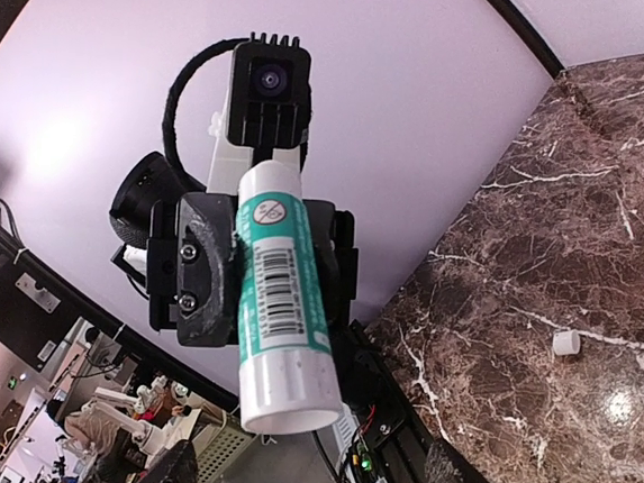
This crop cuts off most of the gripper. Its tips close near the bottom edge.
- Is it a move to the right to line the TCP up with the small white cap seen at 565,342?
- yes
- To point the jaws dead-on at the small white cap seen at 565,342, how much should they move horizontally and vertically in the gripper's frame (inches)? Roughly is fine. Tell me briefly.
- It's 10 inches right and 5 inches down.
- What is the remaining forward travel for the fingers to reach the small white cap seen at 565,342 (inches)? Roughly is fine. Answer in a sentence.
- The gripper's remaining advance to be level with the small white cap seen at 565,342 is 8 inches.
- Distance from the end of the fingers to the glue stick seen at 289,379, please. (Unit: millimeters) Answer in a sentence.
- Measured at the fingertips, my distance to the glue stick seen at 289,379 is 31 millimeters.
